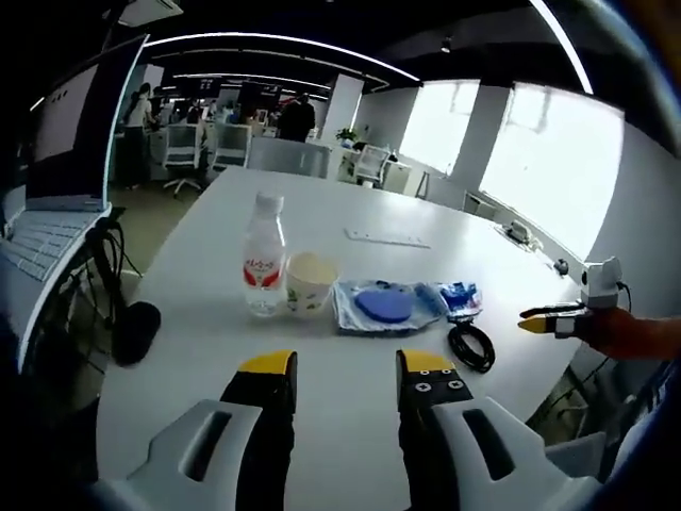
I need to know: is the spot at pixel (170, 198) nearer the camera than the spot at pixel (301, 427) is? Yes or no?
no
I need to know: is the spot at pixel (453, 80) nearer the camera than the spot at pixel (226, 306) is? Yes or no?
no
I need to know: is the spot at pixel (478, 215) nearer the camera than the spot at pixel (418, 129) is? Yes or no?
yes
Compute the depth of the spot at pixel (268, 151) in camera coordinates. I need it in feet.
3.3 feet
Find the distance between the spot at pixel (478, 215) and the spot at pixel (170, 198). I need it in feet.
12.0 feet
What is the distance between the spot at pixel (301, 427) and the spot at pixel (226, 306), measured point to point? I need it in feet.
0.7 feet
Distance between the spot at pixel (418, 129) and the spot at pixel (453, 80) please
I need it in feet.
4.3 feet
